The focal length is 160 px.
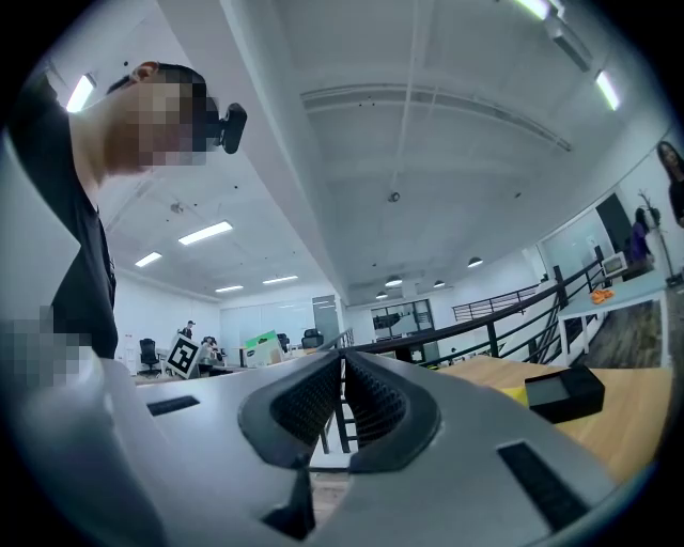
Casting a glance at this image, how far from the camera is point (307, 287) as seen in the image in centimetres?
626.0

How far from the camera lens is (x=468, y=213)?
148.96 inches

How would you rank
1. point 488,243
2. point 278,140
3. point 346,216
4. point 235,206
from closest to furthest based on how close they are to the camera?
point 278,140 → point 235,206 → point 346,216 → point 488,243

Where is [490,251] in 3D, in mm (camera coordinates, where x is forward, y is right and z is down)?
(4873, 5587, -790)

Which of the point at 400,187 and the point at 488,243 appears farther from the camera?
the point at 488,243

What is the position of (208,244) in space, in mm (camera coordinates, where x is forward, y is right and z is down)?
(3700, -3730, -785)

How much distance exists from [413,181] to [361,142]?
4.408 feet

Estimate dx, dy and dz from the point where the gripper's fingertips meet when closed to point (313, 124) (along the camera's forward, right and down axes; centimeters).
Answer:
(154.8, -37.8, -198.7)

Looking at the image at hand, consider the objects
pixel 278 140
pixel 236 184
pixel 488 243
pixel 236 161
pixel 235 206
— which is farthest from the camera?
pixel 488 243

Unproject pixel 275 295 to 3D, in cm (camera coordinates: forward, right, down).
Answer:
(622.6, -275.4, 93.7)

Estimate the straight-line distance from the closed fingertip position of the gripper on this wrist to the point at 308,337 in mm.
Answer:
3725

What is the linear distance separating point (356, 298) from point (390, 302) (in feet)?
5.30

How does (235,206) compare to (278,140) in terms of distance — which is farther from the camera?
(235,206)

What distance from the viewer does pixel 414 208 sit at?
140.66 inches

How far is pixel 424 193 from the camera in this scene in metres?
3.11

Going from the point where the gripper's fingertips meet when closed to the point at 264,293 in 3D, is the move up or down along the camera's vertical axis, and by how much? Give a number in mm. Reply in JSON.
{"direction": "down", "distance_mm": 816}

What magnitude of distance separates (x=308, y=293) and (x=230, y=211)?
4067 millimetres

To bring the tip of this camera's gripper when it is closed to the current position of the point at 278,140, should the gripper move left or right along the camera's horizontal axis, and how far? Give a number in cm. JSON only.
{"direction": "left", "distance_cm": 36.7}

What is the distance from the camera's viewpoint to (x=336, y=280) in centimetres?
357.2

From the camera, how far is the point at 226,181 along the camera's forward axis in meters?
2.19

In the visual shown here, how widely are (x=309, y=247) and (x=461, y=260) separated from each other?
7.00m

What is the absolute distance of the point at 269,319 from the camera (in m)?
5.92

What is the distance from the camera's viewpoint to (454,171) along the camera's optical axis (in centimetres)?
252.2

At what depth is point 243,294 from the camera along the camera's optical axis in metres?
6.30

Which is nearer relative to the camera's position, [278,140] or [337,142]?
[278,140]

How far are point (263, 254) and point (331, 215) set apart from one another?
279.7cm

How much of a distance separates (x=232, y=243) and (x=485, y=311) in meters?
9.38
